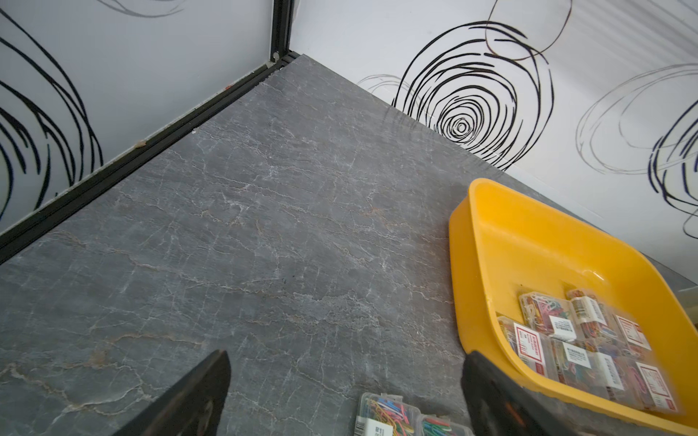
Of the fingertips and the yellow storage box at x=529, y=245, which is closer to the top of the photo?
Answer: the yellow storage box at x=529, y=245
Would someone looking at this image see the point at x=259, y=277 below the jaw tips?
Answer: no
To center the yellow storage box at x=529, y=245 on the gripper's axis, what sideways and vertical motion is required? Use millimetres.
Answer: right: 307; down: 132
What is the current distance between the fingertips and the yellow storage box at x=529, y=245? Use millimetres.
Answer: 439
